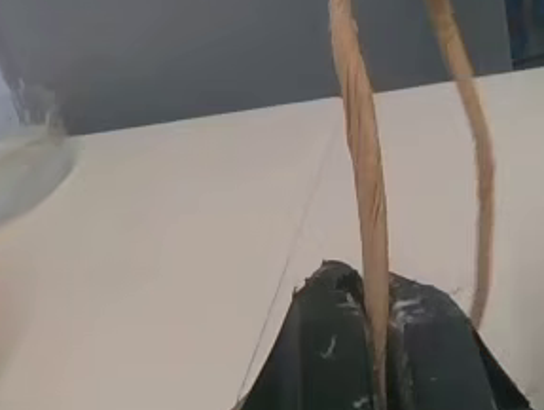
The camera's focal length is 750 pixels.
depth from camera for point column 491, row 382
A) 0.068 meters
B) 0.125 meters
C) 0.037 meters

A)

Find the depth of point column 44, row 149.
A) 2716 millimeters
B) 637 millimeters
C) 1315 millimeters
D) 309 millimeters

B)

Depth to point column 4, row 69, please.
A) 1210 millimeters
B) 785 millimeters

B)

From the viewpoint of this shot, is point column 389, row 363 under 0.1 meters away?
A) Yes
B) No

A)

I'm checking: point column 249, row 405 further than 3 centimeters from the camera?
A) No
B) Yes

B)

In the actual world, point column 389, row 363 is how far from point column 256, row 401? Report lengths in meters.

0.013 meters

